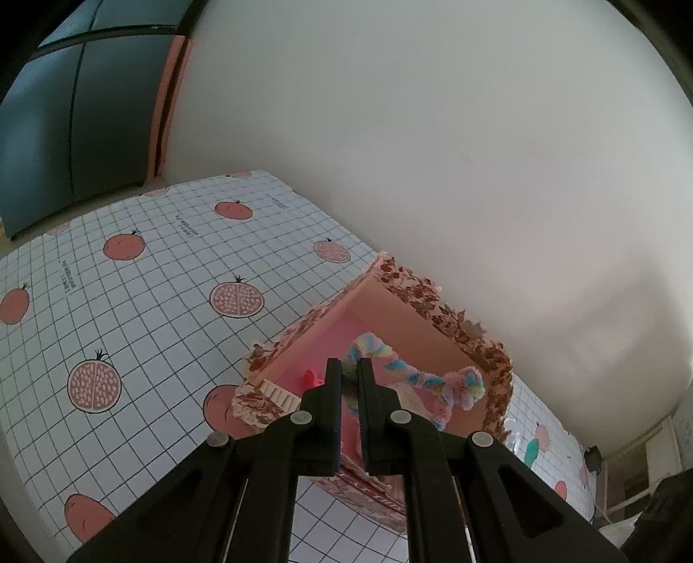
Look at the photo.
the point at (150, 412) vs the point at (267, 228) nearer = The point at (150, 412).
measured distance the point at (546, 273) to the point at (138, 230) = 30 in.
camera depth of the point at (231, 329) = 12 in.
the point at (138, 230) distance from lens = 13 in.
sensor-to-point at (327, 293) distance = 16 in.
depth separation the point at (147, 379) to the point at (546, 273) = 9 in.
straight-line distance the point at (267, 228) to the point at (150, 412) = 14 in.
